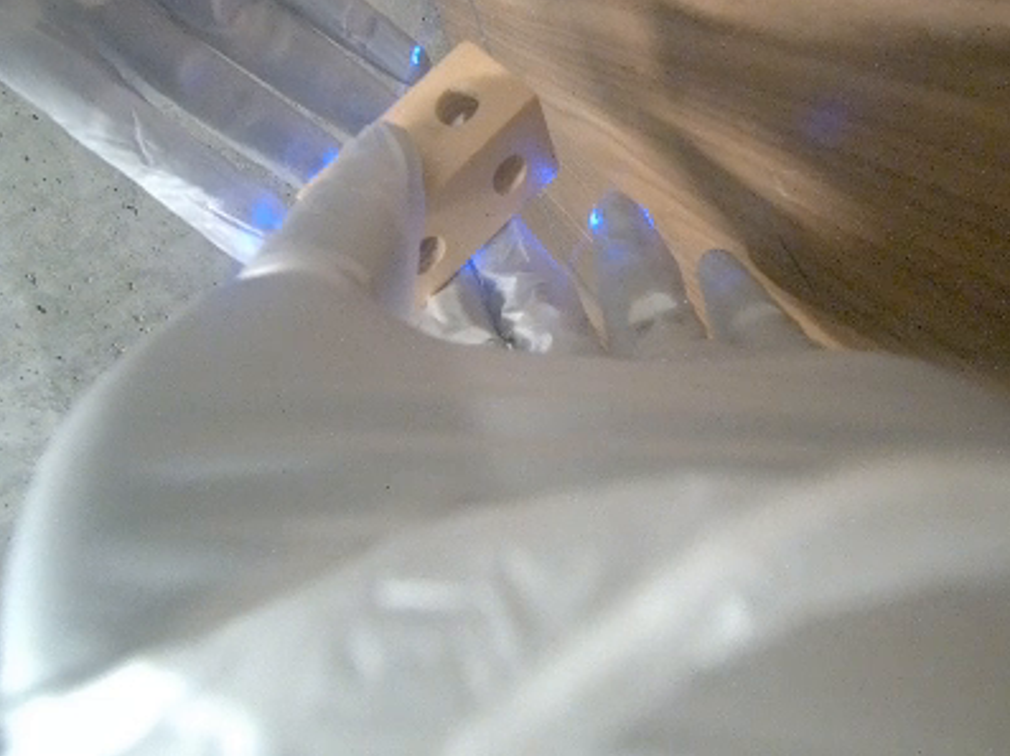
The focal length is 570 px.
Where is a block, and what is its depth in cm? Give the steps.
Position in the image: (466, 164)
Edges: (389, 112), (502, 225)
Apparent size = √((502 − 389)² + (225 − 112)²) = 160 px
Actual size ≈ 3.5 cm
Depth = focal length × actual size / apparent size = 570 × 3.5 / 160 = 12.5 cm
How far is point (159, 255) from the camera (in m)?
0.682
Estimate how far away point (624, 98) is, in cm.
25.1
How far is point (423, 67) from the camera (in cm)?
21.5
